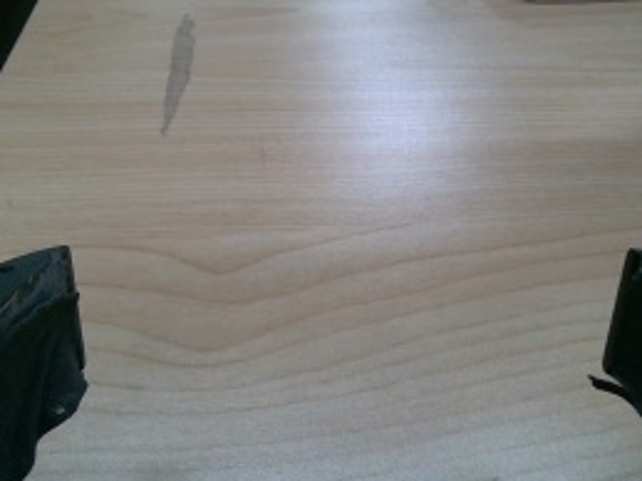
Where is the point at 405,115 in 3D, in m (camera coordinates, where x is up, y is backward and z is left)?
(0.049, -0.214, -0.032)

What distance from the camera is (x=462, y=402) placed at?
13.1 cm

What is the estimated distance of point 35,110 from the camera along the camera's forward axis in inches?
8.04

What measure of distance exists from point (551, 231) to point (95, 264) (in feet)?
0.46

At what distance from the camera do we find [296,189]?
0.18m

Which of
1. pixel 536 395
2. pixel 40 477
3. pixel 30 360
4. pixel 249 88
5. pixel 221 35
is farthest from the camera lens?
pixel 221 35

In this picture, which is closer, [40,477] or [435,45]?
[40,477]

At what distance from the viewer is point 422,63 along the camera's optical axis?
9.52 inches

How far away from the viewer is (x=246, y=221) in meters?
0.17

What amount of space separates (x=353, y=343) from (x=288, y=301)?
0.02 m

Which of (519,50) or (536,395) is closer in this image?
(536,395)

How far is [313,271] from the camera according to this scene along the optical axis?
157mm

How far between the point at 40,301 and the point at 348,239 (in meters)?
0.10

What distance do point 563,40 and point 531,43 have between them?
0.02 metres

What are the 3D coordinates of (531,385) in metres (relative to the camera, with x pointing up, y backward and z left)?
(-0.036, -0.136, -0.052)

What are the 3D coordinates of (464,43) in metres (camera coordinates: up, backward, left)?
(0.091, -0.257, -0.066)

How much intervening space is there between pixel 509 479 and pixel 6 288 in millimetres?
108

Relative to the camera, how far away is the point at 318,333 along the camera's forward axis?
5.61 inches

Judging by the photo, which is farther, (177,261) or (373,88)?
(373,88)

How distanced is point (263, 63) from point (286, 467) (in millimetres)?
175

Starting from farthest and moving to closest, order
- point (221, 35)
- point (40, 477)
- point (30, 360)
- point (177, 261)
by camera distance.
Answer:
point (221, 35) > point (177, 261) > point (40, 477) > point (30, 360)

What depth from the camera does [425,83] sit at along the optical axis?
231 millimetres

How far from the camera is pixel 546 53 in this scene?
0.831 ft
